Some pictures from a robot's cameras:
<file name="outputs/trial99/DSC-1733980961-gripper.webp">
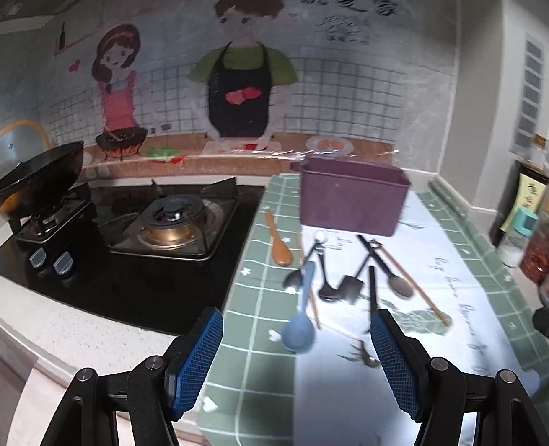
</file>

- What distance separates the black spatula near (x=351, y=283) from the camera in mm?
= 329
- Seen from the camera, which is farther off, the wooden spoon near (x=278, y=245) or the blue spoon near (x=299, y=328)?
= wooden spoon
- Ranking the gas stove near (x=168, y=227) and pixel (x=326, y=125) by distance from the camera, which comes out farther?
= pixel (x=326, y=125)
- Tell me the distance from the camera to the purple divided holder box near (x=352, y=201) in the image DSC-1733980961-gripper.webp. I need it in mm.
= 418
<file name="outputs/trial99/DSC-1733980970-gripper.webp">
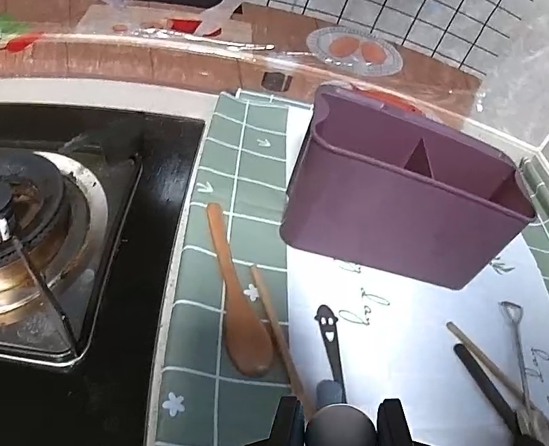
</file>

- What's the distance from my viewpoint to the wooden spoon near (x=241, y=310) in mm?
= 284
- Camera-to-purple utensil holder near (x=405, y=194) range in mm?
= 286
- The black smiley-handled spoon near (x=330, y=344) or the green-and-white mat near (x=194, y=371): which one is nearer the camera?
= green-and-white mat
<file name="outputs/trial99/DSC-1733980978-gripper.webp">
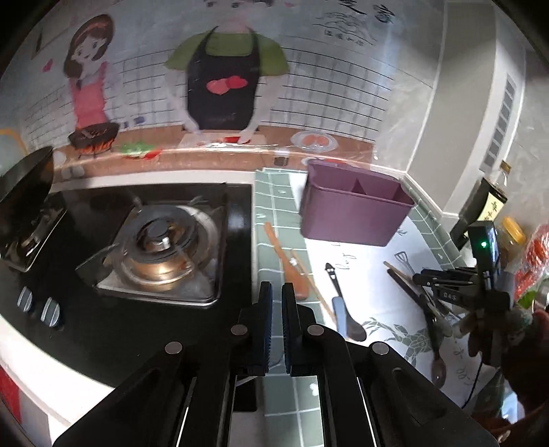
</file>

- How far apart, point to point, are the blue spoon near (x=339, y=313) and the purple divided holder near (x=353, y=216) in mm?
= 151
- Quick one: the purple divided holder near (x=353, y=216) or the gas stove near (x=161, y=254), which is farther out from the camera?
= purple divided holder
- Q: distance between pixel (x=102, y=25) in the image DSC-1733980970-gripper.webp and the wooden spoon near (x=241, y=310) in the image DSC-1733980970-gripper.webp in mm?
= 384
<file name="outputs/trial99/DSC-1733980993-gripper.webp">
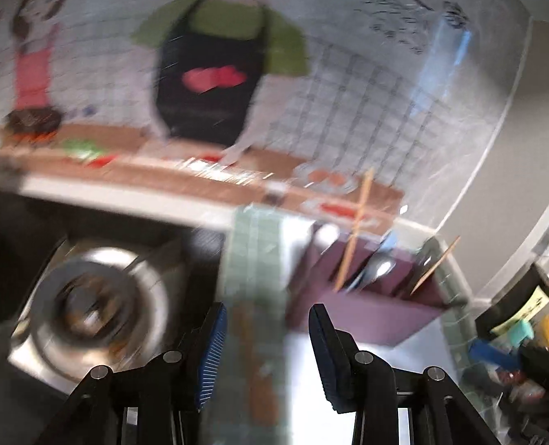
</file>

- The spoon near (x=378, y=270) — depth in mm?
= 271
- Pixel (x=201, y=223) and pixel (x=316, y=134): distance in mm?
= 233
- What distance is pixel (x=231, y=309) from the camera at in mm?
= 279
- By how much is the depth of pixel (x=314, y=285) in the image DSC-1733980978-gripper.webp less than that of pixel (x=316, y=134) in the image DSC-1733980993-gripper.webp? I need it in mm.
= 89
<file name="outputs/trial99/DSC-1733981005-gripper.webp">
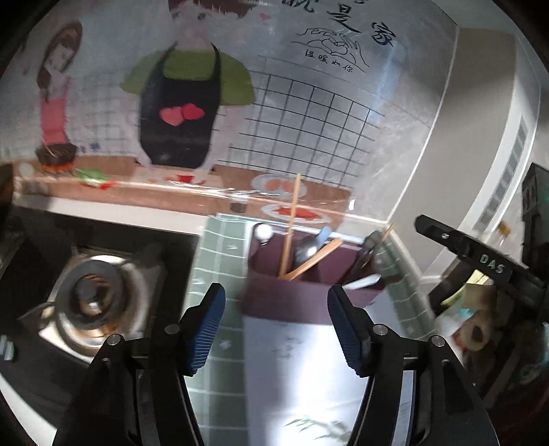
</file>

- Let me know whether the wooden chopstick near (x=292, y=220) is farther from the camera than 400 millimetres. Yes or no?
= no
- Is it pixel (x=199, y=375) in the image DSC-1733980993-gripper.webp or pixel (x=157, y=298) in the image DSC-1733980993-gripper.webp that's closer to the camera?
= pixel (x=199, y=375) in the image DSC-1733980993-gripper.webp
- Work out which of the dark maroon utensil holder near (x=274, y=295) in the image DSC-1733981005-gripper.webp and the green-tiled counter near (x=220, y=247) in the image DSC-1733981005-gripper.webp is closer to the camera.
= dark maroon utensil holder
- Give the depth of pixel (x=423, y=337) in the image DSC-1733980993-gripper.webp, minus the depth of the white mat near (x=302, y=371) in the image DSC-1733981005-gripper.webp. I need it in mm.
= 81
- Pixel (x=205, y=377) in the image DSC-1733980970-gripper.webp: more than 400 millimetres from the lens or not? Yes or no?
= no
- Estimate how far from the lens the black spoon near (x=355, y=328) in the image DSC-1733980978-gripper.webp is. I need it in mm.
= 245
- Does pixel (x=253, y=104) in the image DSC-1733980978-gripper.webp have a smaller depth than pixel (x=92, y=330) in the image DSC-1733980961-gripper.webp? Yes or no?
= no
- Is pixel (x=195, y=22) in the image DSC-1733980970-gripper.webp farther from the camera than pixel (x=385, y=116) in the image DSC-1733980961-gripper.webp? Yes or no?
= no
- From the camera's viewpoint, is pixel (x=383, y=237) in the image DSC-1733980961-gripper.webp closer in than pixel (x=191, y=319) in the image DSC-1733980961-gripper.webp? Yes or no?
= no
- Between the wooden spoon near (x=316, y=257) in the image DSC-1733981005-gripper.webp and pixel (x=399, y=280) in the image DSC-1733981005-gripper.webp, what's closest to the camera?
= wooden spoon near (x=316, y=257) in the image DSC-1733981005-gripper.webp
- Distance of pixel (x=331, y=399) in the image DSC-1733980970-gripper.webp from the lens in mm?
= 254
